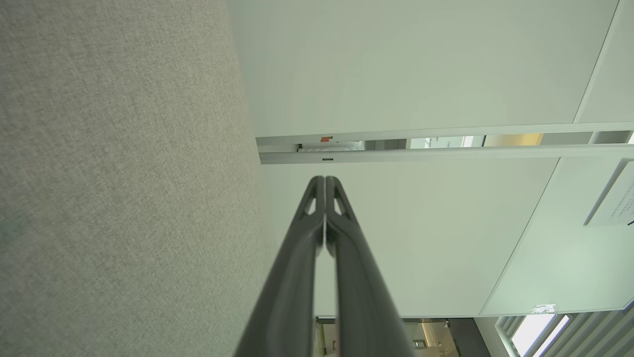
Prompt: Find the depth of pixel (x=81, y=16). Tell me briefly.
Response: Looks like 0.133 m.

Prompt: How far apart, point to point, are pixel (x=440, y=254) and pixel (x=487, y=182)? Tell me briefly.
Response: That's roughly 0.385 m.

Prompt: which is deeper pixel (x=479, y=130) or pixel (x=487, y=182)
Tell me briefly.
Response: Pixel (x=487, y=182) lies farther out.

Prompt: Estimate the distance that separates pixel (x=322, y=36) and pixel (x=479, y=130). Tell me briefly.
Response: About 0.548 m apart.

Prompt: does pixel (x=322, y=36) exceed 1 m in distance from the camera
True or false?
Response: False.

